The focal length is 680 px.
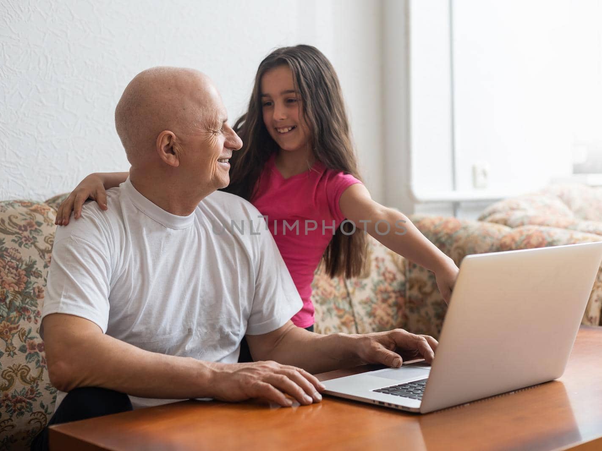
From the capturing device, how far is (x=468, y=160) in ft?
11.0

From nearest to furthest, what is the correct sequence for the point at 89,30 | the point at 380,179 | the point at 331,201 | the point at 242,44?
1. the point at 331,201
2. the point at 89,30
3. the point at 242,44
4. the point at 380,179

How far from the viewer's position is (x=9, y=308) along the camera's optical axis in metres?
1.70

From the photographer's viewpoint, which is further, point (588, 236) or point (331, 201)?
point (588, 236)

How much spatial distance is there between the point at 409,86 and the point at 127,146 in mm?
1992

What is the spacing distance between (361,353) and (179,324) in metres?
0.37

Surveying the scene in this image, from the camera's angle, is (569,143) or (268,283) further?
(569,143)

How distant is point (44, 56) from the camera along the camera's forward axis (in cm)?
204

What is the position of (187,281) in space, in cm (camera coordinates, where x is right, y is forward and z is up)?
(-23, 137, -11)

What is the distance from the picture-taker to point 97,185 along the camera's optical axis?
136cm

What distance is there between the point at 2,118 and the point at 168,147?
33.5 inches

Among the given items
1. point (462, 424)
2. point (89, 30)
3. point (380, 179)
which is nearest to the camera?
point (462, 424)

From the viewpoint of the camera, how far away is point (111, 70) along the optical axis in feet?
7.23

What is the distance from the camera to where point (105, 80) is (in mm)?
2190

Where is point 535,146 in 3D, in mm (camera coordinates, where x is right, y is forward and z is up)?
(1290, 3708, 435)

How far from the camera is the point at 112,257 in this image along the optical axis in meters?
1.27

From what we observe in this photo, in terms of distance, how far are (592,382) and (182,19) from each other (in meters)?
1.90

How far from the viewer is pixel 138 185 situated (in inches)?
54.7

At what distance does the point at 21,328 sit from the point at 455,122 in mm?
2276

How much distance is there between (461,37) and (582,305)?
8.30 feet

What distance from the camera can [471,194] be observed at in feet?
10.8

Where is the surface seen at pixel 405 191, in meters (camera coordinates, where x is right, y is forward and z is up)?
(0.50, 3.24, 0.16)

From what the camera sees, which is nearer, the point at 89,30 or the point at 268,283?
the point at 268,283
